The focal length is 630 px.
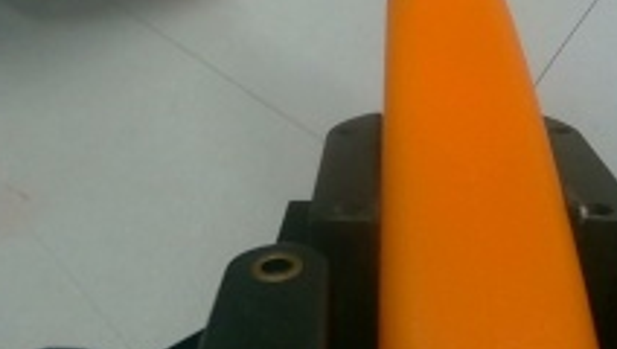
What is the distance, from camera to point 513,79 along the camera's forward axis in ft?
0.293

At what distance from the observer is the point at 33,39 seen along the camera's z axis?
31.4 centimetres

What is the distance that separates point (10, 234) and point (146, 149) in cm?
5.4

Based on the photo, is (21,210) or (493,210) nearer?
(493,210)

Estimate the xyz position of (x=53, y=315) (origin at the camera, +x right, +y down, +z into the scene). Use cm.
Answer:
(-7.9, 4.4, 21.5)

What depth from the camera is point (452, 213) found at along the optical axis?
0.076 m

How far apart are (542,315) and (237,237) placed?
157mm

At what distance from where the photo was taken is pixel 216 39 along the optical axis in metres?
0.284

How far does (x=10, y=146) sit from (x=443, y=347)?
0.806 feet

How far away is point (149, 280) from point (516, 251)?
0.162 meters

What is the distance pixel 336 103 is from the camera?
24.3 centimetres

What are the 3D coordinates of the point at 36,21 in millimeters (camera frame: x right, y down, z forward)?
(-131, -75, 323)

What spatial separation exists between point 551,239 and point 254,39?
22.1cm

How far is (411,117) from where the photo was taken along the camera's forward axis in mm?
88

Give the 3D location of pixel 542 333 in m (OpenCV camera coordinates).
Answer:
(0.025, 0.017, 0.065)

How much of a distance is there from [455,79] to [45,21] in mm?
281

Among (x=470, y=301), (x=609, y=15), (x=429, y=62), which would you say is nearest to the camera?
(x=470, y=301)

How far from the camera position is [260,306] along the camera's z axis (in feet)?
0.220

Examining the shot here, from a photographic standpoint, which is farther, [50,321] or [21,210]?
[21,210]

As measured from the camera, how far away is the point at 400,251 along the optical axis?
0.075 meters

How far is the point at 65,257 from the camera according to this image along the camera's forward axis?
229 mm

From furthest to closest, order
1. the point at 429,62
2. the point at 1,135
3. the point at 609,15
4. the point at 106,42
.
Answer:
the point at 106,42
the point at 1,135
the point at 609,15
the point at 429,62
